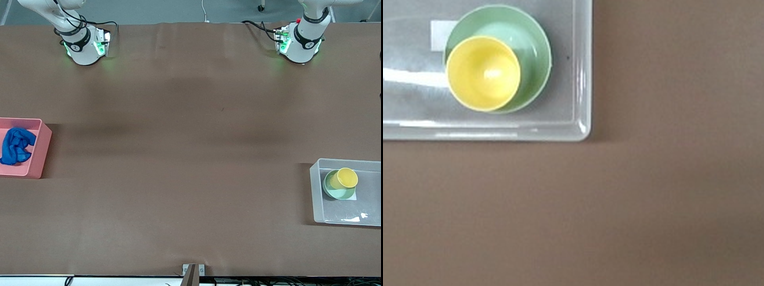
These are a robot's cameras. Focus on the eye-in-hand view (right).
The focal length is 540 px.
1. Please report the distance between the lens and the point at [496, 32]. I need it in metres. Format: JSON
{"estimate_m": 0.618}
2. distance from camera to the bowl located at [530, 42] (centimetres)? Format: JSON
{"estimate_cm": 61.5}
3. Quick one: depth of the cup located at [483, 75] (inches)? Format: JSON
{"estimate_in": 22.8}
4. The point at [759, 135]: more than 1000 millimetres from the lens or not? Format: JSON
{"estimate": false}
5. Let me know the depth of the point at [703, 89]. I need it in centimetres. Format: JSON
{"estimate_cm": 64.4}
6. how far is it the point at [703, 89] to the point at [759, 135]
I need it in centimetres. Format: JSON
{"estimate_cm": 8.9}
